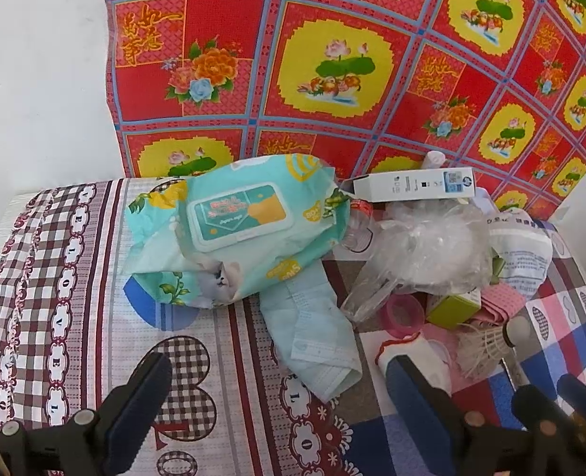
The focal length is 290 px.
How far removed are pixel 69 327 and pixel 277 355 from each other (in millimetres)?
179

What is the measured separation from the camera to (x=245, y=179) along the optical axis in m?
0.285

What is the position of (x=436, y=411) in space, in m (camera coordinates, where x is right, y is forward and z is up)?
(0.044, 0.069, -0.050)

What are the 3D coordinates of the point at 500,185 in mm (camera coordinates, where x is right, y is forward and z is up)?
(358, 410, 104)

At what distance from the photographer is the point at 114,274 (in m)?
0.225

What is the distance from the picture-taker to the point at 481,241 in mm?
236

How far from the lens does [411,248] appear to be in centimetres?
25.2

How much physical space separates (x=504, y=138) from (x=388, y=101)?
0.693ft

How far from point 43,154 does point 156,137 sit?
149 mm

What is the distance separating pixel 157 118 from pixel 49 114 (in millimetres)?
129

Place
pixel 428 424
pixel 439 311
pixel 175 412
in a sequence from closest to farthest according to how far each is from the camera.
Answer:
pixel 428 424 → pixel 175 412 → pixel 439 311

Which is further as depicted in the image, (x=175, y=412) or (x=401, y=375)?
(x=175, y=412)

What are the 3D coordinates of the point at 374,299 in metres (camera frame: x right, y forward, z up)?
(0.071, 0.242, -0.052)

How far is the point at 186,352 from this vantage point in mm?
200

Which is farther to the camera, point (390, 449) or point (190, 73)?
point (190, 73)

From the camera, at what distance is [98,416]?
0.193 ft

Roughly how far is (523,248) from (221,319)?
35.4 centimetres

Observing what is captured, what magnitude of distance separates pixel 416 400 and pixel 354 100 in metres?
0.284

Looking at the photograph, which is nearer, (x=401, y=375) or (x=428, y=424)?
(x=428, y=424)

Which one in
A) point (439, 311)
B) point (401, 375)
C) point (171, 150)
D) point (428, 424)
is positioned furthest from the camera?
point (171, 150)

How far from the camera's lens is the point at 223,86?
0.243 m

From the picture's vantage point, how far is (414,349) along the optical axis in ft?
0.707

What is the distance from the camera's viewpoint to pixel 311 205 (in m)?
0.271
